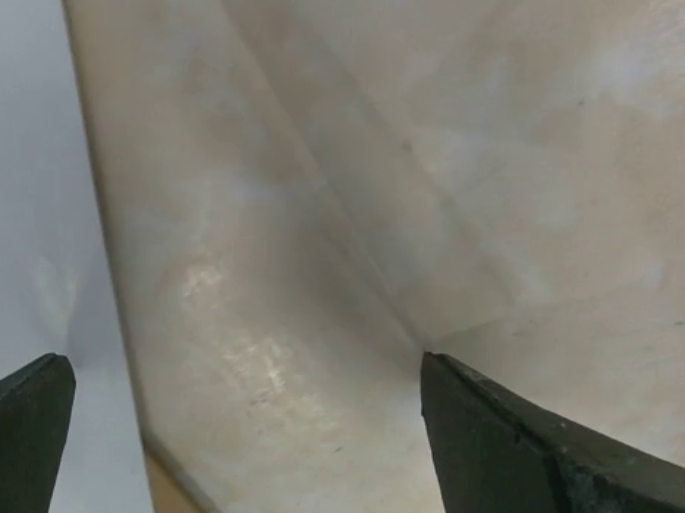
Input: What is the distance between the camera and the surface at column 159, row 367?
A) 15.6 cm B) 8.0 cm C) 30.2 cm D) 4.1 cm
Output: A
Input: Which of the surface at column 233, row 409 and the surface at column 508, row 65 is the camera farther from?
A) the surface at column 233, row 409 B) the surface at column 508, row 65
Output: A
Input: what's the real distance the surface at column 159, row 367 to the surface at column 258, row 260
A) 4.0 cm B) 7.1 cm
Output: A
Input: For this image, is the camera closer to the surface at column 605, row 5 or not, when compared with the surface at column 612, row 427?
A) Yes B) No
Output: A
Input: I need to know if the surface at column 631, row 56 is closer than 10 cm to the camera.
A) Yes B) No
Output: B
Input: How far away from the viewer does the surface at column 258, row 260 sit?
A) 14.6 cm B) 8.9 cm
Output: A
